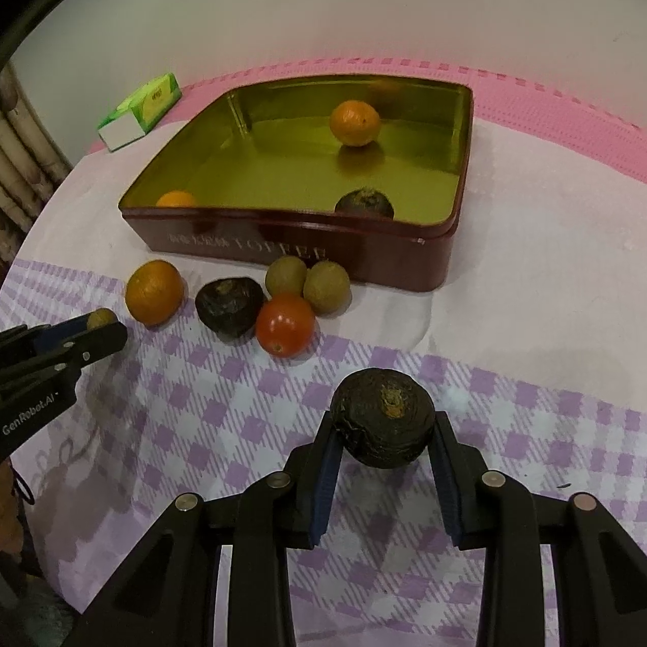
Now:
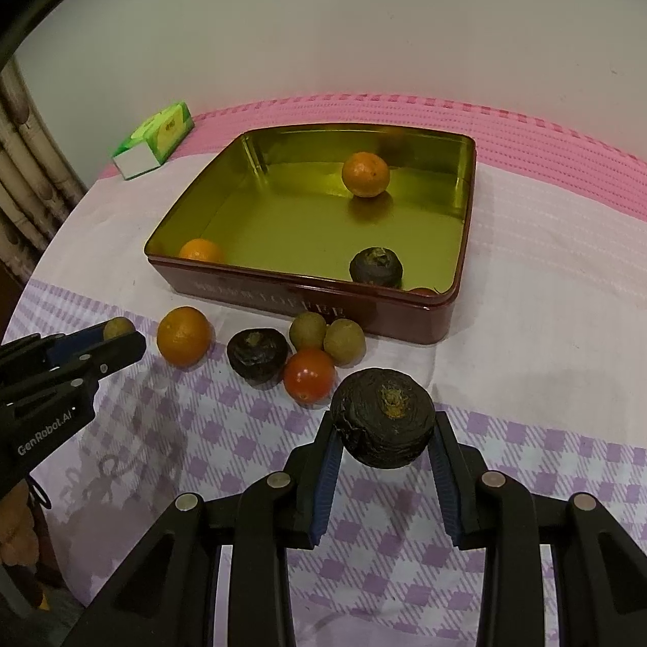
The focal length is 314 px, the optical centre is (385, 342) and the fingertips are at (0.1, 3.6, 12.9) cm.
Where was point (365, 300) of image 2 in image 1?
[350, 235]
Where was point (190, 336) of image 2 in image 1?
[159, 290]
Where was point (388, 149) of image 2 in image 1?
[381, 104]
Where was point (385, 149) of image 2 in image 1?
[378, 104]
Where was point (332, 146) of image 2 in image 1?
[322, 100]
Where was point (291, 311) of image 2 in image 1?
[269, 258]
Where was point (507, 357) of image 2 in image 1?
[513, 308]
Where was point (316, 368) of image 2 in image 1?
[293, 316]
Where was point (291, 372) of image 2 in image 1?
[264, 320]
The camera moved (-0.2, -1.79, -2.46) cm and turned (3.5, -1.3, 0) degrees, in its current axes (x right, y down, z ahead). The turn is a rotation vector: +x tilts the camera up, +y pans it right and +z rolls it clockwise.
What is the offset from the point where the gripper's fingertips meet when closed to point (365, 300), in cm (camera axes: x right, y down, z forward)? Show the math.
Match in image 1: (350, 235)
Lens distortion: too large to triangulate
Depth ≈ 16.3 cm
Right of the camera = (x - centre x) × depth / focal length = (365 - 385) × 16.3 / 314 = -1.0 cm
Down from the camera = (y - centre y) × depth / focal length = (300 - 342) × 16.3 / 314 = -2.2 cm
From the fingertips = (right, down, depth) - fingertips = (-1.0, -2.2, 16.3) - (0.1, 3.6, 12.9) = (-1.1, -5.8, 3.4) cm
Would closing now pinch that exact spot? no
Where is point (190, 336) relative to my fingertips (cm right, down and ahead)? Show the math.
Match in image 1: (159, 290)
Lens distortion: too large to triangulate
Depth ≈ 17.8 cm
Right of the camera ≈ -12.9 cm
Down from the camera ≈ -0.3 cm
From the fingertips = (right, down, depth) - fingertips = (-12.9, -0.3, 17.8) - (0.1, 3.6, 12.9) = (-13.0, -3.9, 4.9) cm
Would closing now pinch that exact spot? no
